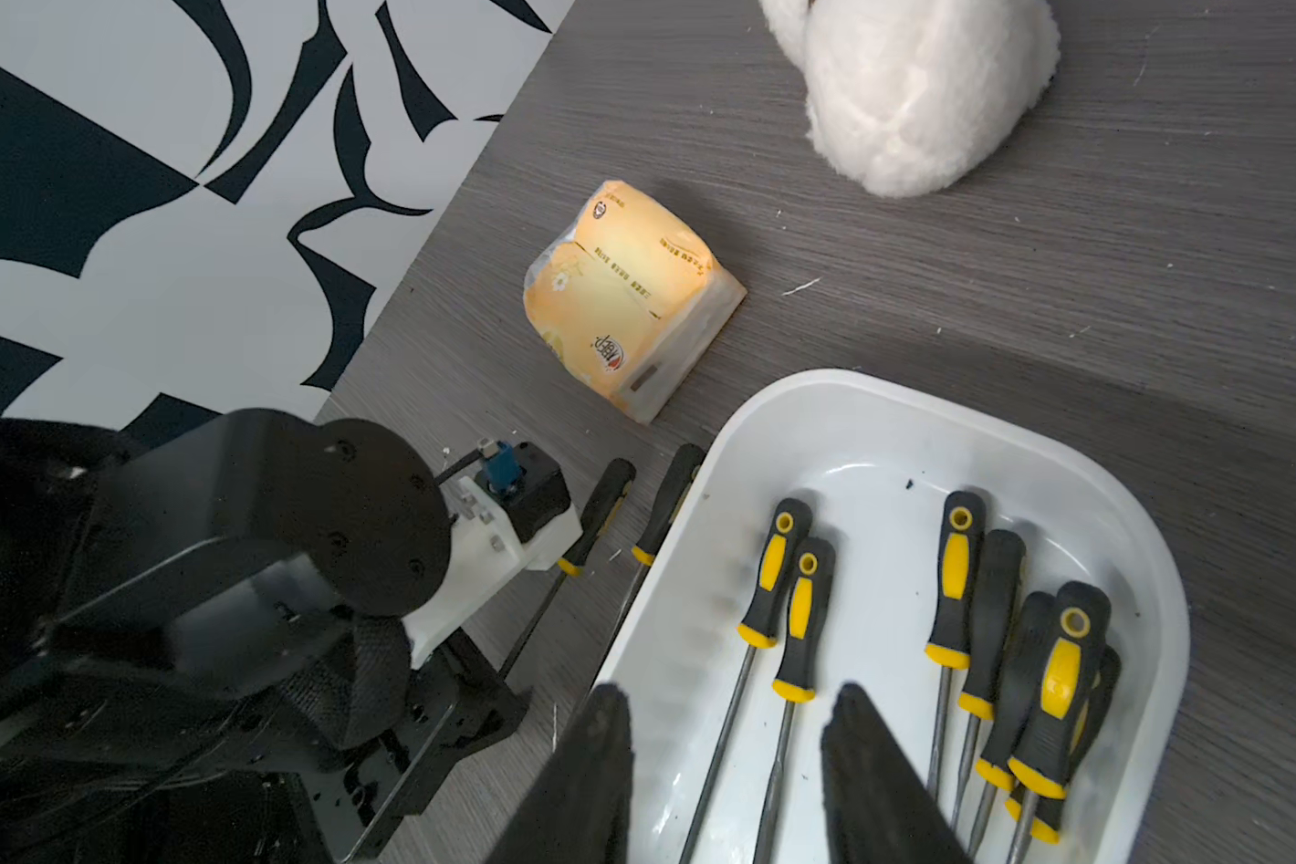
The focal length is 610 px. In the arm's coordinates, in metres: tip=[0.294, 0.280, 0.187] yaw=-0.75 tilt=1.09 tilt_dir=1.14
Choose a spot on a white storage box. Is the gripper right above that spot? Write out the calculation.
White storage box: at (851, 442)
Spot straight below the gripper: (983, 738)
Offset right in the picture: about -0.031 m
Offset up in the picture: about 0.105 m
Picture right, in the arm's axes = (cos(yaw), sin(yaw)) = (cos(-0.75), sin(-0.75)) = (0.732, -0.682)
Picture up, in the arm's axes = (-sin(yaw), cos(yaw)) = (0.682, 0.732)
Move = offset right * picture right + offset up * picture up = -0.031 * (0.732, -0.682) + 0.105 * (0.682, 0.732) = (0.049, 0.098) m
Target = tip + move = (0.294, 0.280) + (0.049, 0.098) = (0.343, 0.378) m
Length of the move = sqrt(0.049^2 + 0.098^2) = 0.110 m
Lined up (within 0.02 m)? 0.110 >= 0.02, so no
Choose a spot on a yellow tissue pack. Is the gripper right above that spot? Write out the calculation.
Yellow tissue pack: at (632, 297)
Spot straight below the gripper: (983, 738)
Offset right in the picture: about -0.145 m
Offset up in the picture: about 0.205 m
Picture right, in the arm's axes = (cos(yaw), sin(yaw)) = (cos(-0.75), sin(-0.75)) = (0.732, -0.682)
Picture up, in the arm's axes = (-sin(yaw), cos(yaw)) = (0.682, 0.732)
Move = offset right * picture right + offset up * picture up = -0.145 * (0.732, -0.682) + 0.205 * (0.682, 0.732) = (0.034, 0.249) m
Target = tip + move = (0.294, 0.280) + (0.034, 0.249) = (0.328, 0.529) m
Length of the move = sqrt(0.034^2 + 0.249^2) = 0.251 m
Lined up (within 0.02 m)? 0.251 >= 0.02, so no
